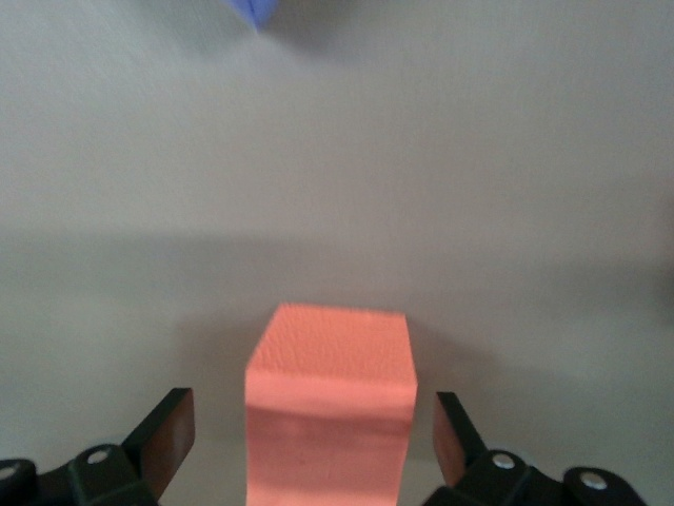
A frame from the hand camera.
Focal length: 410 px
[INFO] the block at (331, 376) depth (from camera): 13.9 cm
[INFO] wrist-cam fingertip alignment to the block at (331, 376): right 0.7 cm and up 2.4 cm
